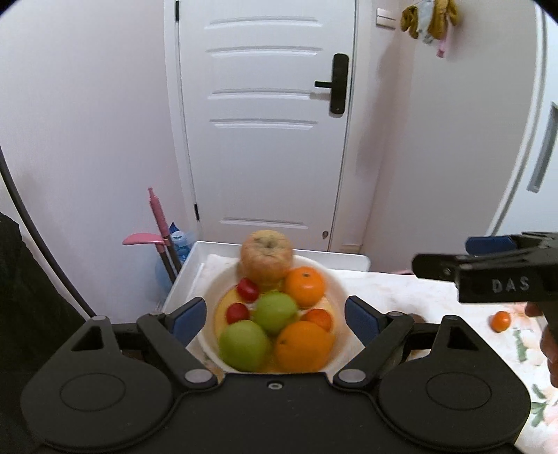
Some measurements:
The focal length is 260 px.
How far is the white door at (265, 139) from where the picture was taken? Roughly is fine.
113 centimeters.
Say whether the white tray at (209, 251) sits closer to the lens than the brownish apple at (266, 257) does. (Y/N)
N.
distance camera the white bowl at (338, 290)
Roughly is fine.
34 centimeters.
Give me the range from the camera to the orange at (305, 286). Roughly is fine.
32 centimeters.
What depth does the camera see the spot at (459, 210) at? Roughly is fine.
51 centimeters.
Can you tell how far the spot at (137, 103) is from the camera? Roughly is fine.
79 centimeters.
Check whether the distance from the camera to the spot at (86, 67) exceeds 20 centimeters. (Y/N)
Y.
